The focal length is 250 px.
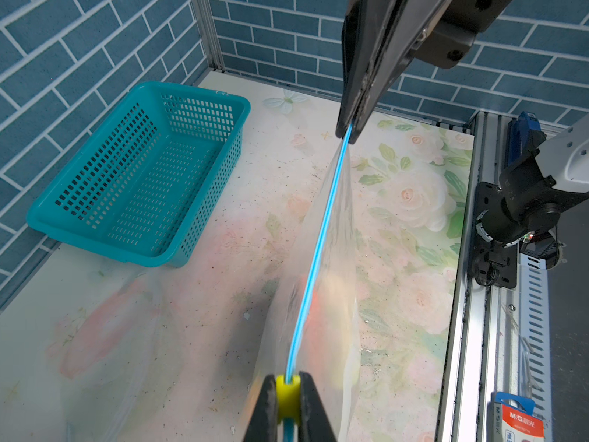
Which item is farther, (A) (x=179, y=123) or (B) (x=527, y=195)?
(A) (x=179, y=123)

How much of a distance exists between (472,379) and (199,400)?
400 millimetres

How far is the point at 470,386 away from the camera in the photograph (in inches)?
13.70

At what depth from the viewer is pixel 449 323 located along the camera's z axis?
0.401m

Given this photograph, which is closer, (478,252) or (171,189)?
(478,252)

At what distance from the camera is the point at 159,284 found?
42.5 centimetres

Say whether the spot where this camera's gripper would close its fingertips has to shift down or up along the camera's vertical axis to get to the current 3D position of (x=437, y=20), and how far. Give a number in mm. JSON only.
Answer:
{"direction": "up", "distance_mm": 136}

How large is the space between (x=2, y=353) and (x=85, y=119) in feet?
1.340

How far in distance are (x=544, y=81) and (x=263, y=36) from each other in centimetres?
63.7

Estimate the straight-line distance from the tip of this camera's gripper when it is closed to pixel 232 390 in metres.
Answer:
0.322

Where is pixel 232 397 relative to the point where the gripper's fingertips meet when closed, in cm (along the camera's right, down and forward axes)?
(-8.7, 18.2, 25.1)

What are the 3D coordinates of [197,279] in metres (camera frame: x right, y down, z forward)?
(-0.173, 0.098, 0.428)

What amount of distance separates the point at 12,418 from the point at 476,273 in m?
0.749

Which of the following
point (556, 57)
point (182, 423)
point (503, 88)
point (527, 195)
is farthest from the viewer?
point (503, 88)

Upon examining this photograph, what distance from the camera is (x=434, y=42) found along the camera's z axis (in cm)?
14.8

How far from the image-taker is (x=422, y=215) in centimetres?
49.0

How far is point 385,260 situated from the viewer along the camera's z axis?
444 mm

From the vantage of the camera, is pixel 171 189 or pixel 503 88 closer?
pixel 171 189

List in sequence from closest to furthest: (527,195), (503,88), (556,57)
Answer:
1. (527,195)
2. (556,57)
3. (503,88)

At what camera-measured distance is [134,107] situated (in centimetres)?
52.0

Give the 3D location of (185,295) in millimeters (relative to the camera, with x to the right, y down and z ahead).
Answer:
(-190, 122, 414)

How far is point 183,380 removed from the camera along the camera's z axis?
35.1cm

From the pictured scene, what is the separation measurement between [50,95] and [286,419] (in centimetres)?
60.6

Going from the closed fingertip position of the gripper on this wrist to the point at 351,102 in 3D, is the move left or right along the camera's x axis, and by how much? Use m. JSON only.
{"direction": "right", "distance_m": 0.029}

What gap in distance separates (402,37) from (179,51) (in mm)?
734

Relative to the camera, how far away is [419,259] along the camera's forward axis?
44.5cm

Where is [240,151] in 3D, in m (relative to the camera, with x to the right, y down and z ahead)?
(-0.121, -0.141, 0.554)
